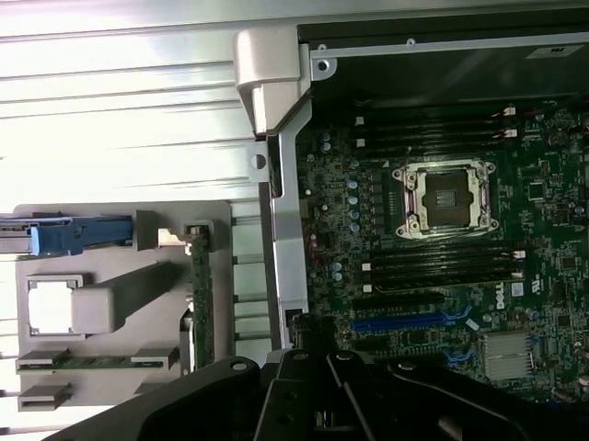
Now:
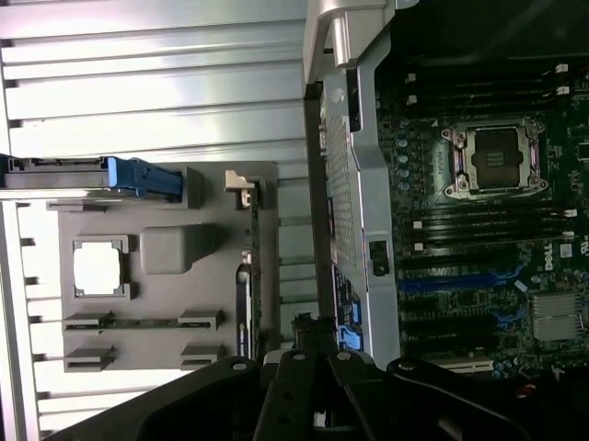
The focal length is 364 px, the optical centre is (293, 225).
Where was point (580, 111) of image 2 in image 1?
[531, 152]
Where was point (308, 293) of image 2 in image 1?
[263, 329]
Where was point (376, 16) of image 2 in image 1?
[292, 88]
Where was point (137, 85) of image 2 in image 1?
[93, 125]
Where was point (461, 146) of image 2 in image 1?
[412, 187]
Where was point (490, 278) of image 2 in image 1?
[441, 318]
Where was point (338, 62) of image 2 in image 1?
[258, 130]
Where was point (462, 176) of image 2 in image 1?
[413, 217]
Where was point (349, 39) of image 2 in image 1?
[265, 111]
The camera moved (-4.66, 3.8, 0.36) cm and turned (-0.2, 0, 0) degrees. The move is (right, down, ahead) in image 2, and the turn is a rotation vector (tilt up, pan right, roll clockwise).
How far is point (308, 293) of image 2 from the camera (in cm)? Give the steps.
In image 1: (263, 329)
Lens distortion: small
Without the rotation = (263, 329) rotated by (0.2, 0, 0) degrees = (263, 328)
Parallax in x = 263 - 308 = -45 px
Pixels from centre = 263 - 293 = -30 px
Depth = (focal length × move right - pixels from centre × move ahead) / parallax = (364 × (-4.66) - (-30) × 0.36) / (-45) = (-1696.24 - (-10.8)) / (-45) = -1685.44 / (-45) = 37.5 cm
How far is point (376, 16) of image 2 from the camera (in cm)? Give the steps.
In image 1: (292, 88)
Lens distortion: small
Without the rotation = (292, 88) rotated by (0.2, 0, 0) degrees = (292, 87)
Parallax in x = 292 - 376 = -84 px
Pixels from centre = 292 - 293 = -1 px
Depth = (focal length × move right - pixels from centre × move ahead) / parallax = (364 × (-4.66) - (-1) × 0.36) / (-84) = (-1696.24 - (-0.36)) / (-84) = -1695.88 / (-84) = 20.2 cm
